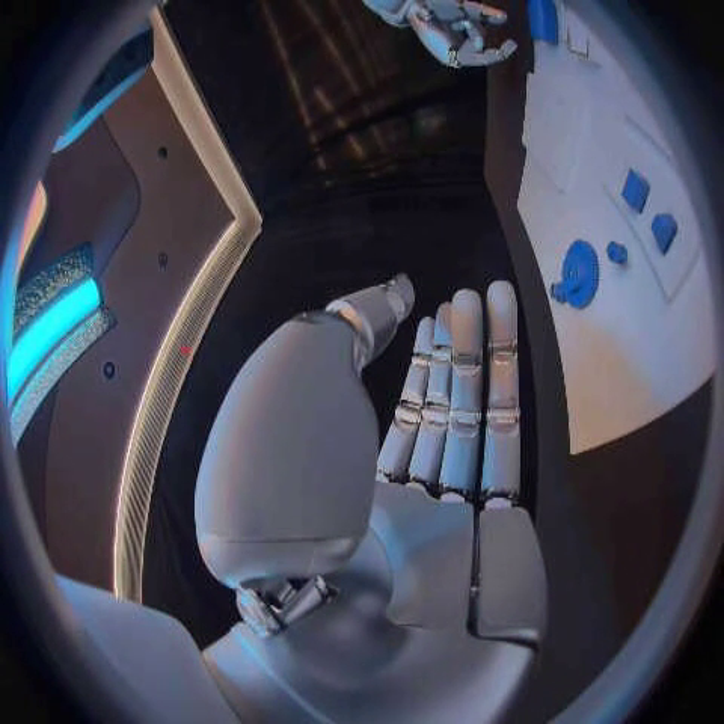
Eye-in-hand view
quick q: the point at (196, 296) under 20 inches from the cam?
No.
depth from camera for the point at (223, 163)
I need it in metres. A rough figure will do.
Somewhere near 1.29 metres.
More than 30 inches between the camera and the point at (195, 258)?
Yes.
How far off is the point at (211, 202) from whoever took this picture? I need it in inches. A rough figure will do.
About 52 inches.
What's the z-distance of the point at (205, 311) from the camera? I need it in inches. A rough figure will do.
Around 54 inches.
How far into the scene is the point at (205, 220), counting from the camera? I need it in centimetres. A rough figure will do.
I'd estimate 131 centimetres.
